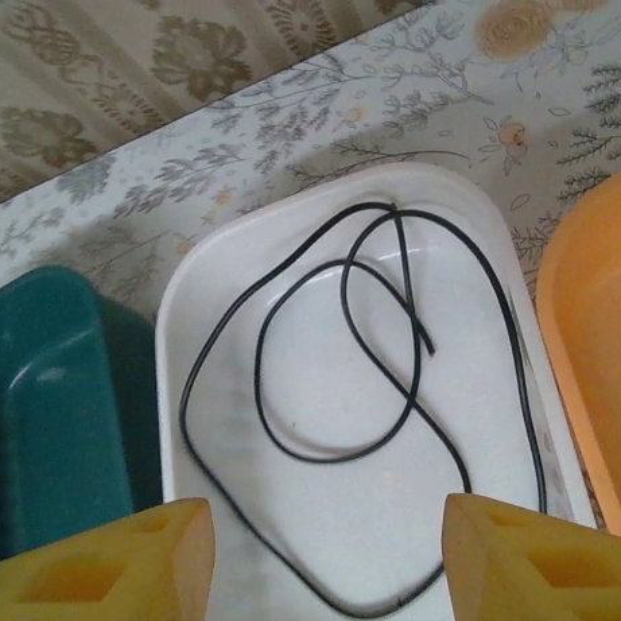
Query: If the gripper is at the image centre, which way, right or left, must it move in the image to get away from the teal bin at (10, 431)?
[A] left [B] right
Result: B
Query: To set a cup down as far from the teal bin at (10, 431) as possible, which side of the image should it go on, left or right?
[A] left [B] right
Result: B
